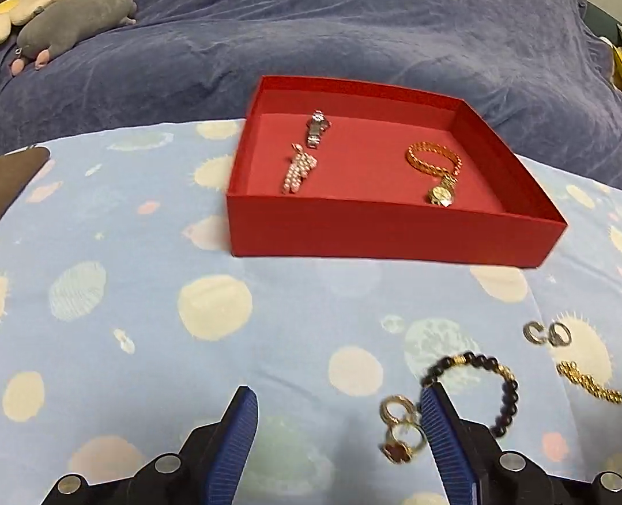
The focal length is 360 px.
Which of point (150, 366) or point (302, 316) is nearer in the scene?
point (150, 366)

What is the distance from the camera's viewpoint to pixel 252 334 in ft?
0.627

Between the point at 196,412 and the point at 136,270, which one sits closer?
the point at 196,412

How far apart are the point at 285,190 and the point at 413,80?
62.1 cm

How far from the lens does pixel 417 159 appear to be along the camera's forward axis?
332 millimetres

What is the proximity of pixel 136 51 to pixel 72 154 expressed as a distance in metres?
0.531

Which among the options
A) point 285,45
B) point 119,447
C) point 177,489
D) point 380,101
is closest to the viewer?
point 177,489

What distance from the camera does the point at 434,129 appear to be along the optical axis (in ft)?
1.342

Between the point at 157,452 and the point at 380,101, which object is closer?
the point at 157,452

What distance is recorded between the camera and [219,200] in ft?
0.897

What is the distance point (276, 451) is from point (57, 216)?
26.6 cm

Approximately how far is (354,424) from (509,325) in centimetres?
12.9

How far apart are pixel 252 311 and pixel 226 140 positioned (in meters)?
0.212

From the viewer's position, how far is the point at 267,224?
213mm

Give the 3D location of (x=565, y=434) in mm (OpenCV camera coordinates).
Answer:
(151, 104, 152)

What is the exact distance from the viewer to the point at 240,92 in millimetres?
734

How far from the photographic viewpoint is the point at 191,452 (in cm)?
7.6

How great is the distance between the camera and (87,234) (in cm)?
24.0

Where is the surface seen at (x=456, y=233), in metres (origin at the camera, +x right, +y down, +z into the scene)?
(0.095, -0.015, 0.223)

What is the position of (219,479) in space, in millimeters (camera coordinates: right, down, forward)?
(-23, 53, 71)

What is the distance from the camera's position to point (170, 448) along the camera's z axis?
142mm

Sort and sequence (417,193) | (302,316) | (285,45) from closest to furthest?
(302,316) < (417,193) < (285,45)

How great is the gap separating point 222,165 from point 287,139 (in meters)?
0.077
